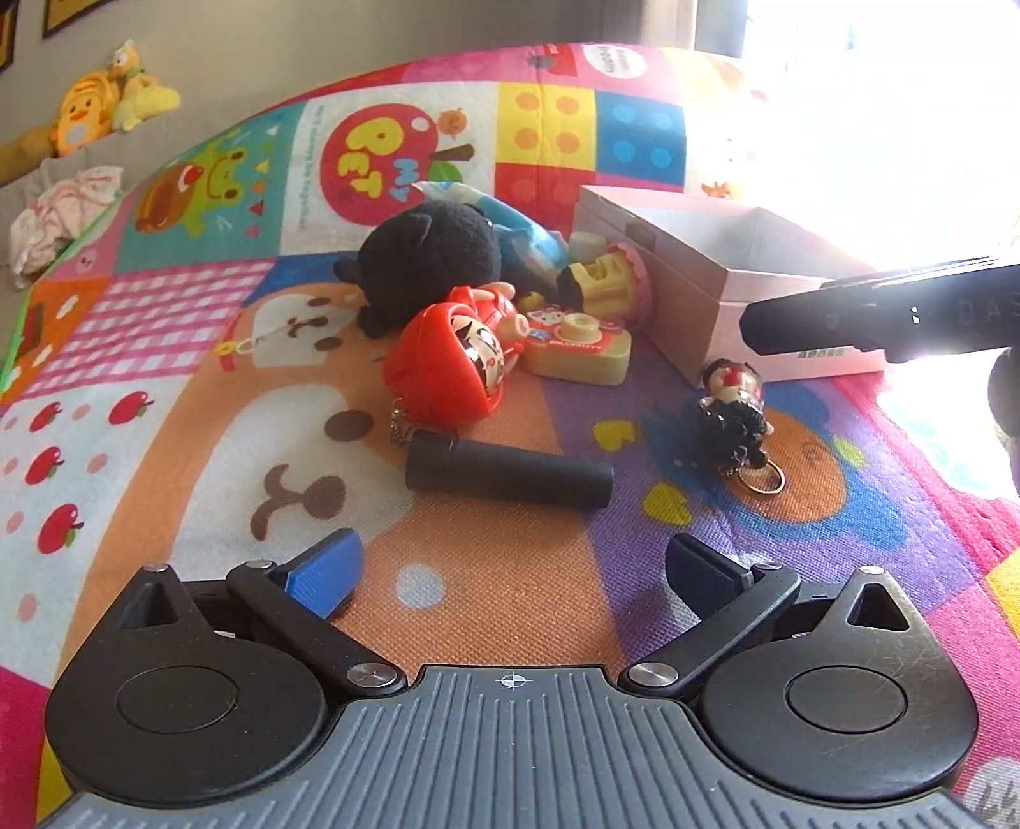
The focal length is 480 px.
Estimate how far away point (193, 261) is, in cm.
36.1
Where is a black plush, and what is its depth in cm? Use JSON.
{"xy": [430, 249], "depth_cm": 22.9}
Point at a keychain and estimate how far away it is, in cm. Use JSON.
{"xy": [734, 427], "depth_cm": 18.3}
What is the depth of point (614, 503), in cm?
17.7
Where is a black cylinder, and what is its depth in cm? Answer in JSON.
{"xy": [440, 464], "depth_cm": 16.4}
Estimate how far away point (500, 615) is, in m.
0.138
